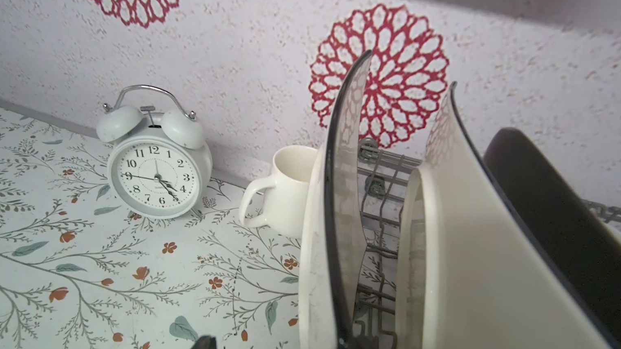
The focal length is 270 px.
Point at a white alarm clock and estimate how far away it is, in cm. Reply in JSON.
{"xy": [160, 165], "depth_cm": 31.8}
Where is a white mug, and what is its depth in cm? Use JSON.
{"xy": [285, 187], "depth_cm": 31.8}
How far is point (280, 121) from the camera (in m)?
0.419
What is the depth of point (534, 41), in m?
0.286
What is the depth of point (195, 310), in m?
0.278
